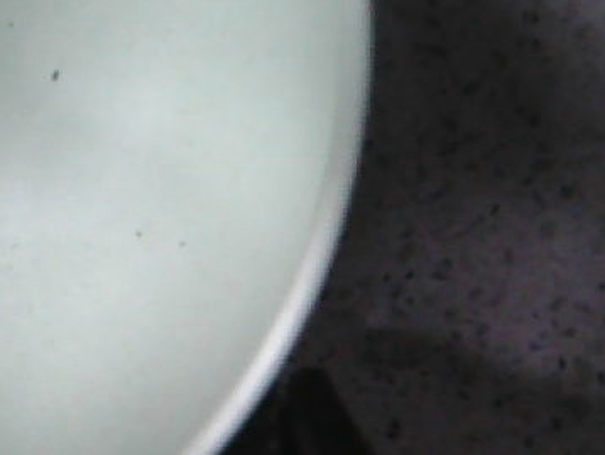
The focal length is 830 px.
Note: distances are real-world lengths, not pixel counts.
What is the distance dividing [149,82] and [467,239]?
0.060 meters

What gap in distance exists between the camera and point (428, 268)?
0.138 m

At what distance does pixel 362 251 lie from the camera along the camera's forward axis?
14.0 cm

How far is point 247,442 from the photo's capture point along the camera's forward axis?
93 mm

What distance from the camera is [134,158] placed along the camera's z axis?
0.143 meters

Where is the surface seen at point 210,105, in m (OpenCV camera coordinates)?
(-0.015, -0.020, 0.136)

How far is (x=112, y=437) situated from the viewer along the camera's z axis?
11.7 cm

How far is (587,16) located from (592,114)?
1.6 cm

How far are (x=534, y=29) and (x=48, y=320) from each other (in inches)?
3.72

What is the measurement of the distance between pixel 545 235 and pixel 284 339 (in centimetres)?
6.4

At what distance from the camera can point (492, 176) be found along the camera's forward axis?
0.137 meters

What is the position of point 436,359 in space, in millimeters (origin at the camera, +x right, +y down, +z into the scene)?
(22, 22, 138)

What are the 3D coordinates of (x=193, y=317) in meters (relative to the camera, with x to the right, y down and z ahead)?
(-0.017, 0.014, 0.130)

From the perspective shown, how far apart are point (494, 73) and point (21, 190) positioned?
3.31 inches

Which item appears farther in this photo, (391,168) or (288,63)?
(391,168)

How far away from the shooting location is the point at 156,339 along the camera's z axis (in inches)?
5.16

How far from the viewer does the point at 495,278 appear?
0.136 m

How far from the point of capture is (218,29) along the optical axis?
133 millimetres

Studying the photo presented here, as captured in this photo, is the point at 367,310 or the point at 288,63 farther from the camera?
the point at 367,310
